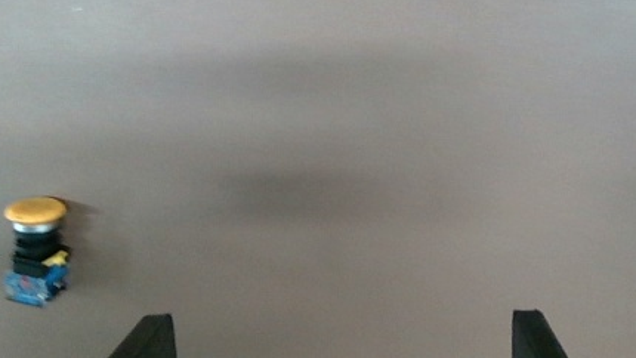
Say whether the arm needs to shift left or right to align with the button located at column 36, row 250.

left

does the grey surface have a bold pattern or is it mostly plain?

it's mostly plain, with some soft darker smudges or shadows.

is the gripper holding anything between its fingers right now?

no, there's nothing between the fingers.

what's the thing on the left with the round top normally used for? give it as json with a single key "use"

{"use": "pressing to switch or control a machine or circuit"}

